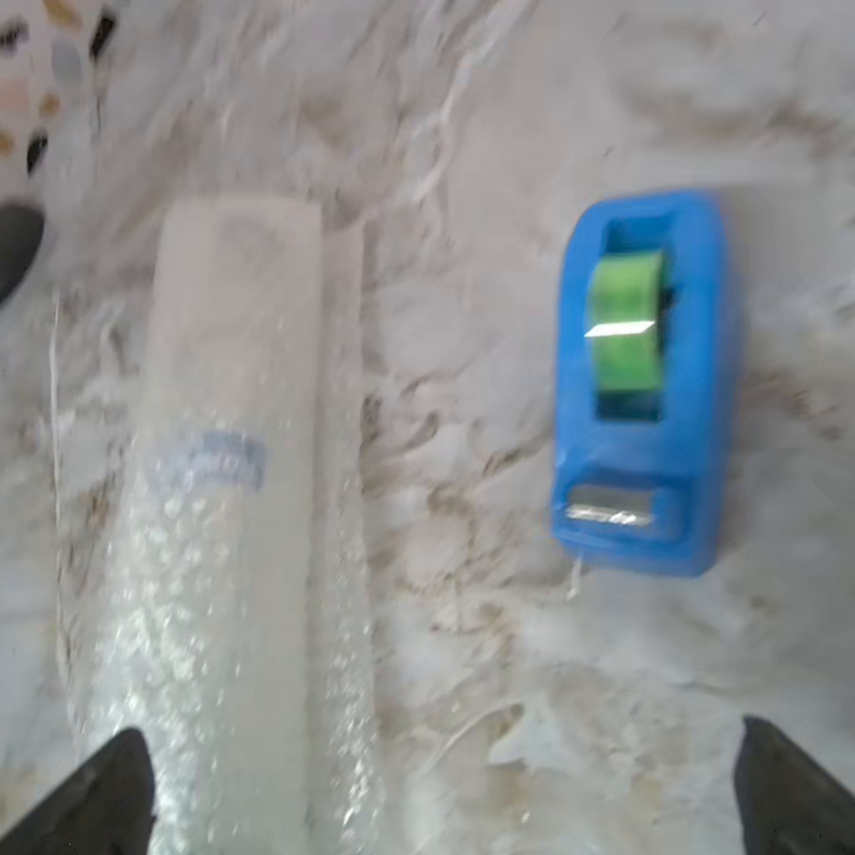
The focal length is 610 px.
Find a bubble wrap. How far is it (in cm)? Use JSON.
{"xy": [217, 653], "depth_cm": 21.4}
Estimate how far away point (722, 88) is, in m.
0.27
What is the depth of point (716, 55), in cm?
28.2
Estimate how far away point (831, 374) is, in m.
0.21
